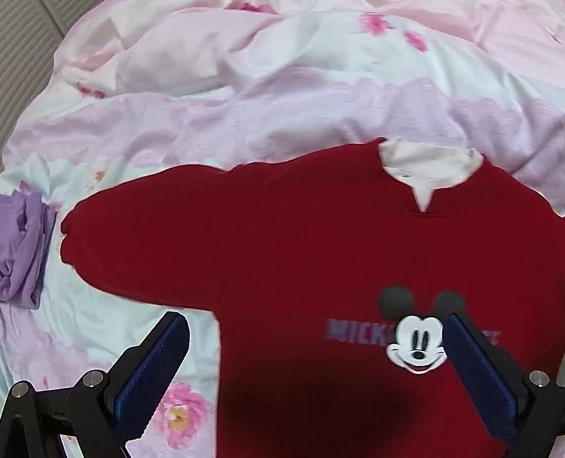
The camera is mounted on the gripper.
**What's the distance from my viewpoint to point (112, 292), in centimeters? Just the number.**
31.6

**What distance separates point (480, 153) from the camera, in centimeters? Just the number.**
27.0

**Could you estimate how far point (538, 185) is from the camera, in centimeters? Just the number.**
26.2

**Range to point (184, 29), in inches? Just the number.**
14.2

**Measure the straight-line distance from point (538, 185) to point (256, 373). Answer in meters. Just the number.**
0.374

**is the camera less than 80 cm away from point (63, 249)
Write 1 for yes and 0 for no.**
1

